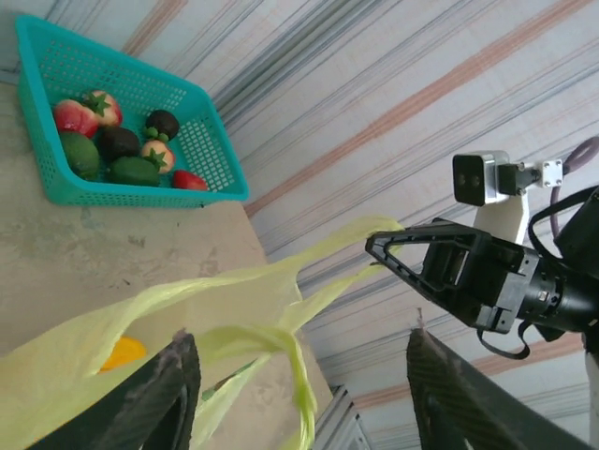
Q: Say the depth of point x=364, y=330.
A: 0.822 metres.
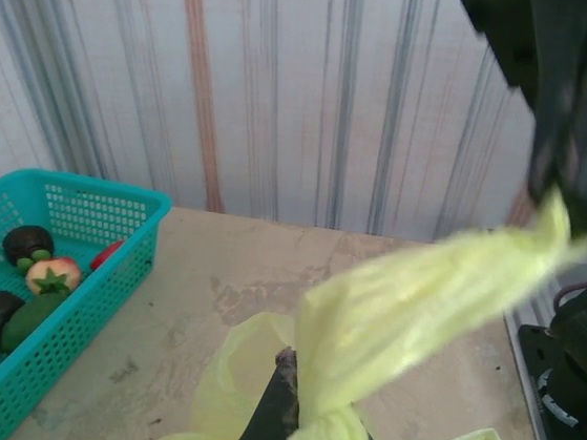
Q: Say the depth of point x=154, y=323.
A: 0.504 metres.
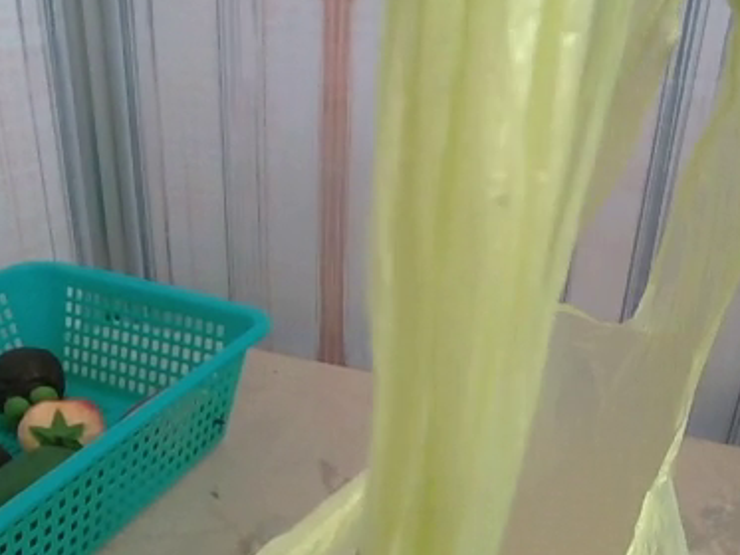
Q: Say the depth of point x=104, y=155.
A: 0.818 metres.
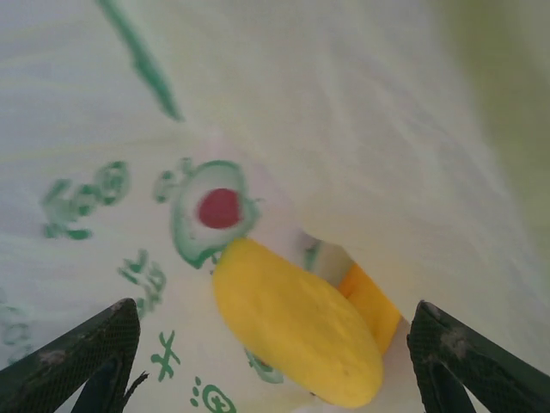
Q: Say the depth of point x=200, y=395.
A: 0.302 metres.
